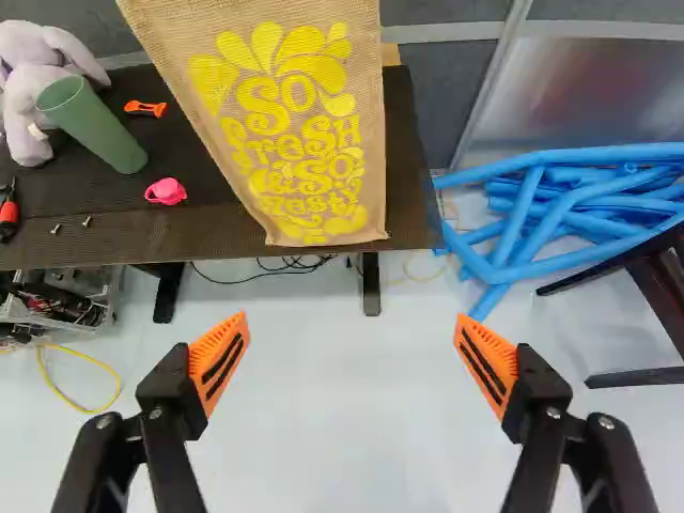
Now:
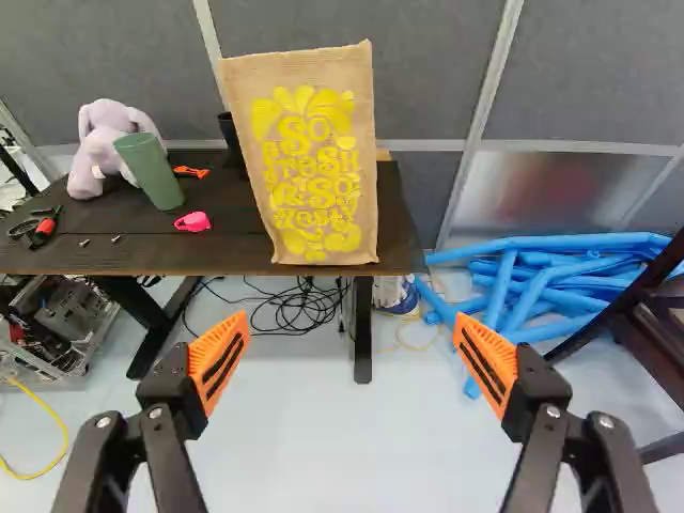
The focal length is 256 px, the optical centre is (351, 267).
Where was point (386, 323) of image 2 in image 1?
[393, 256]
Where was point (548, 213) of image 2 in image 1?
[592, 118]
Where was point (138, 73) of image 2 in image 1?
out of view
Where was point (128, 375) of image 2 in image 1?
[155, 320]
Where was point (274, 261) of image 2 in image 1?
[268, 243]
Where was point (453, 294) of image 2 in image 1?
[465, 219]
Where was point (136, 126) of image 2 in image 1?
[60, 55]
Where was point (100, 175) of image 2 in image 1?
[42, 135]
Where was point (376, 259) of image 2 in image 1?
[385, 235]
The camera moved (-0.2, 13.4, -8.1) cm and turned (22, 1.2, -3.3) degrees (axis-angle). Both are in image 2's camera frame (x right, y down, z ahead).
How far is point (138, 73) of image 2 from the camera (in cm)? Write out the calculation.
Same point in image 1: out of view, so can't triangulate
Estimated depth ≈ 86.0 cm
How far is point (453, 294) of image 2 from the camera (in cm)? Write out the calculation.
Same point in image 1: (465, 219)
Lens distortion: small
Corrected for the turn = (465, 219) rotated by (-22, -1.2, 3.3) degrees = (459, 325)
Disparity in y = 325 − 294 = 31 px
Pixels from centre = 325 − 267 = 58 px
Depth = (focal length × move down − pixels from centre × move ahead) ÷ disparity = (256 × 13.4 − 58 × (-8.1)) ÷ 31 = (3430.4 − (-469.8)) ÷ 31 = 3900.2 ÷ 31 = 125.8 cm
